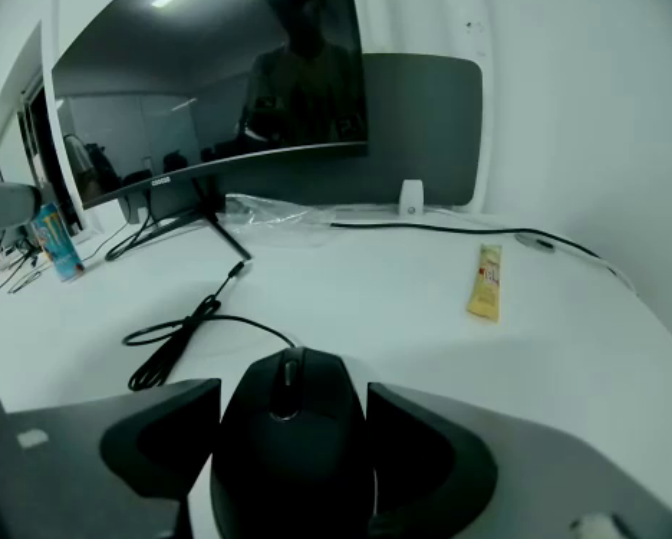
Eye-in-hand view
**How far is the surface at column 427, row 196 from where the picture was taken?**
Estimated at 35.9 cm.

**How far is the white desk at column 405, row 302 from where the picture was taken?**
Estimated at 18.5 cm.

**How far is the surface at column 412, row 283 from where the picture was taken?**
Estimated at 20.7 cm.

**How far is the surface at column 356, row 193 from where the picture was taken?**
Estimated at 36.8 cm.

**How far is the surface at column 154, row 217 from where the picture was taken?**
Estimated at 38.3 cm.

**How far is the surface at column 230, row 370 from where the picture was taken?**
Estimated at 12.5 cm.

